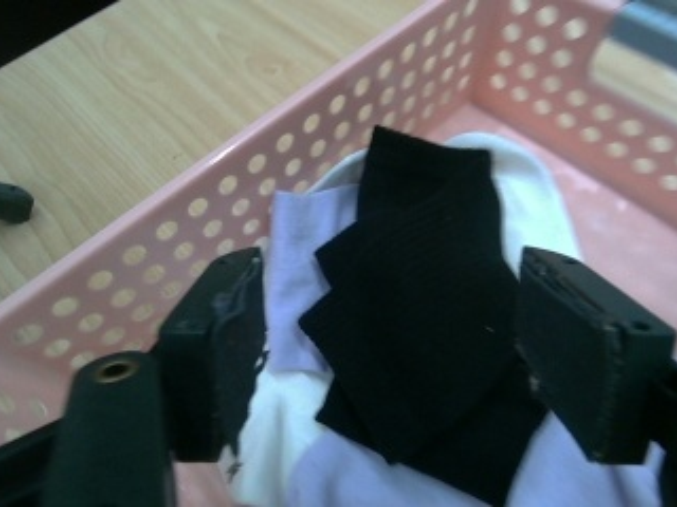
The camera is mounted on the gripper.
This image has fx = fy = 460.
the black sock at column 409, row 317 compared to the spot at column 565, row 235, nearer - The black sock at column 409, row 317
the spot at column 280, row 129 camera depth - 189 millimeters
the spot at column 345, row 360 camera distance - 182 millimeters
